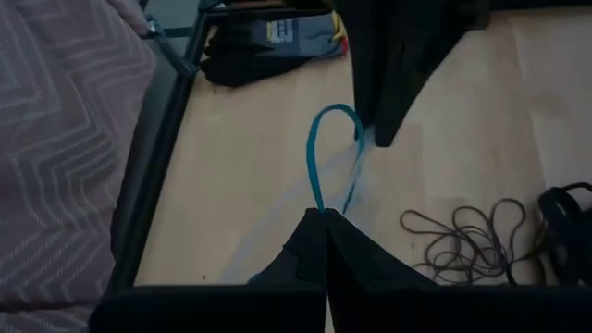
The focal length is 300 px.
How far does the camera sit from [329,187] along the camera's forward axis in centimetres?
37.2

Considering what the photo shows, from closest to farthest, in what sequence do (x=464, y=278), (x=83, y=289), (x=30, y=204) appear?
(x=464, y=278) → (x=30, y=204) → (x=83, y=289)

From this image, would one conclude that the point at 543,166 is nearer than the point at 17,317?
Yes

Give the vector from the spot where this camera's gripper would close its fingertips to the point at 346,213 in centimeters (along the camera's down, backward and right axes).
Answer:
(3.3, -24.6, 4.8)

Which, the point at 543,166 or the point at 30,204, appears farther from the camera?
the point at 30,204

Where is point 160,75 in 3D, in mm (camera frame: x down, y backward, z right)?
(-429, -1359, -627)

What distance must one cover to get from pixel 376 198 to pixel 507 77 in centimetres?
24.4

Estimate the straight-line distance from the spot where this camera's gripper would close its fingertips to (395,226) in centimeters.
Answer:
25.6

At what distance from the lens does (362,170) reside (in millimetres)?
373

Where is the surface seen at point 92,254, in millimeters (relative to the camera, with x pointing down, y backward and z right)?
(276, -955, -663)

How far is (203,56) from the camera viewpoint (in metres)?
0.49

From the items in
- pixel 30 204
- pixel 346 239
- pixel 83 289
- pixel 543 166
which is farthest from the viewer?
pixel 83 289

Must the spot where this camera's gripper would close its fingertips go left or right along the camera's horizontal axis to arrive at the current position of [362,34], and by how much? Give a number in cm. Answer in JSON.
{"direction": "right", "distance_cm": 2.1}

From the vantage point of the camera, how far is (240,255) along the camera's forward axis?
0.36 m

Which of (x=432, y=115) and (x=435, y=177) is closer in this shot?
(x=435, y=177)

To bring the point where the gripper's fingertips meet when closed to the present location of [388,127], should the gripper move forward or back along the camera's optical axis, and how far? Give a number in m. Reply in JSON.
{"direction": "forward", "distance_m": 0.041}

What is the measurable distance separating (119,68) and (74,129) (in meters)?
0.29

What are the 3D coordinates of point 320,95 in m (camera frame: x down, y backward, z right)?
(-0.105, -0.428, 0.032)

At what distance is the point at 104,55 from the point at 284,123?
0.94 metres

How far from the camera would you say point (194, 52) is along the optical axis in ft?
1.59

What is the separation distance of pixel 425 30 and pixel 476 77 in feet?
1.10

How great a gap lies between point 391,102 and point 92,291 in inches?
45.29

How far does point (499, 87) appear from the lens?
38.7 centimetres

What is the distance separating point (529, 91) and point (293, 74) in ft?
1.03

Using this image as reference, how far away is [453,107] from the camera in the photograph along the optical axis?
0.39 m

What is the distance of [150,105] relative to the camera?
1.30 metres

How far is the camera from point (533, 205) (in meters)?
0.33
